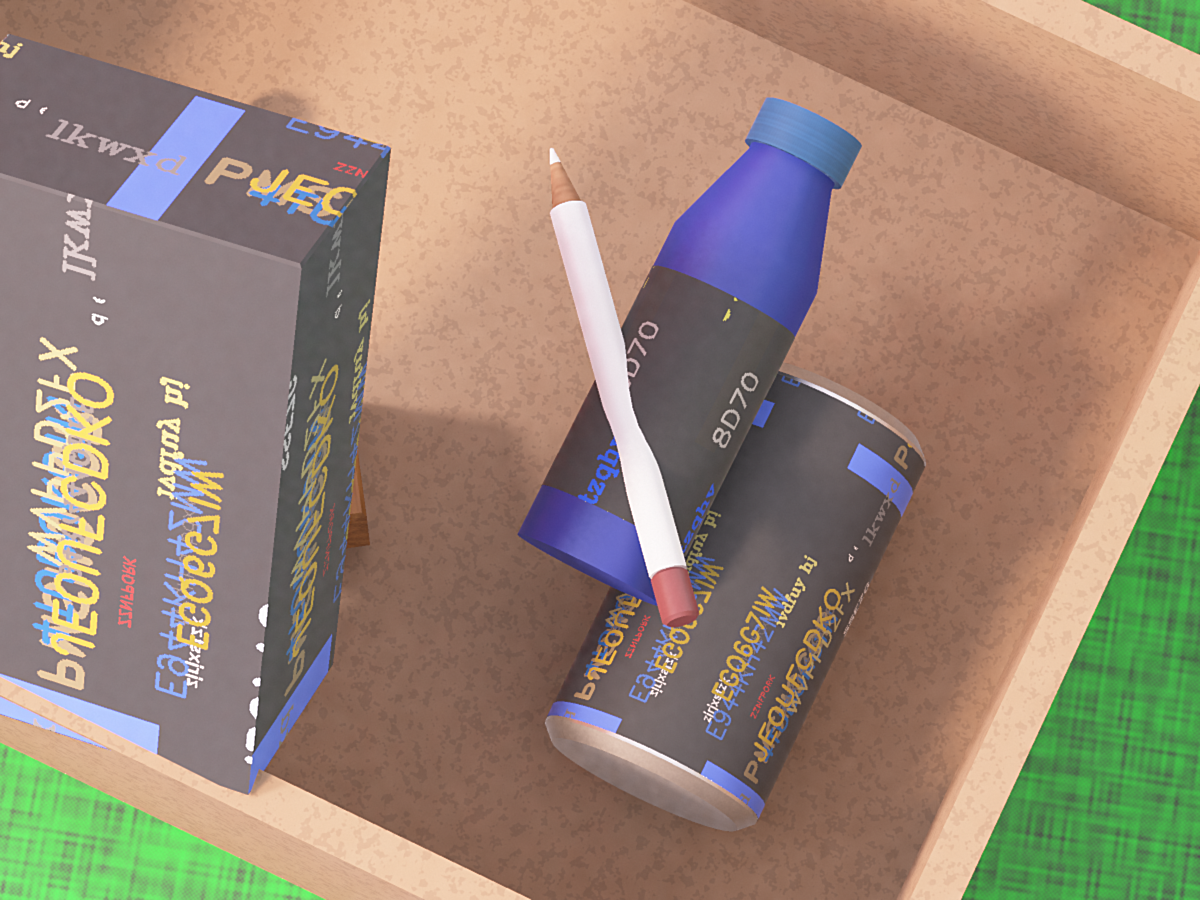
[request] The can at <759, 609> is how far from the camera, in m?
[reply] Looking through the camera, the can at <759, 609> is about 1.31 meters away.
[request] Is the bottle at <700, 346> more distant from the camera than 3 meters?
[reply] nope
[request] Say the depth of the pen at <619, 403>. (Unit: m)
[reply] The distance between the camera and the pen at <619, 403> comes out to 1.29 meters.
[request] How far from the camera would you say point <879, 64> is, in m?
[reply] Looking through the camera, point <879, 64> is about 1.39 meters away.
